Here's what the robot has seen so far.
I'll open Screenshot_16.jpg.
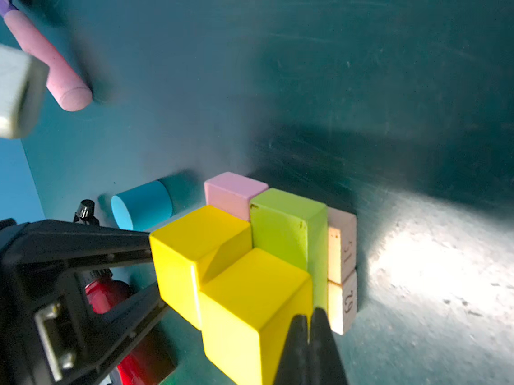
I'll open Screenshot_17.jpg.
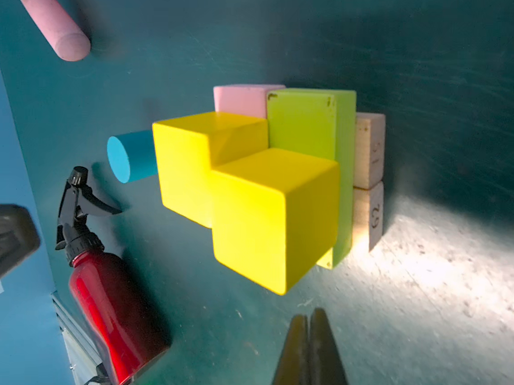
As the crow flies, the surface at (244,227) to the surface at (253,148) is 3.0 centimetres.
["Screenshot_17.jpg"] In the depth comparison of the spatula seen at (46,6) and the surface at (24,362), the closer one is the spatula seen at (46,6).
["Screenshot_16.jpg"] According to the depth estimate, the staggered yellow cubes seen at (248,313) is 10.3 centimetres from the camera.
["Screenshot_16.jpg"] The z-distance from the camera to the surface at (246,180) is 14.7 centimetres.
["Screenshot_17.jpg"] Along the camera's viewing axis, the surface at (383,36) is 10.0 centimetres out.
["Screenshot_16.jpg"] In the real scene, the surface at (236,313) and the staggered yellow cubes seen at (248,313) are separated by 0.4 centimetres, point to point.
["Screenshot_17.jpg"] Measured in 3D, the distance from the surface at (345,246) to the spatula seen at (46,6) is 29.1 centimetres.
